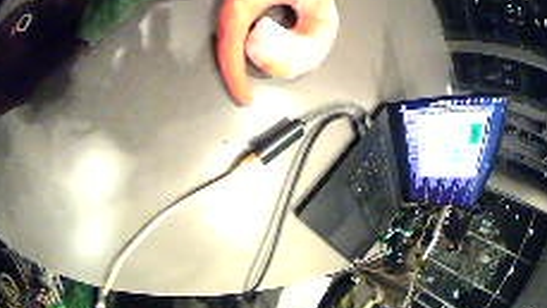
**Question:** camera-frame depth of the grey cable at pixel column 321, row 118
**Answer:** 231 mm

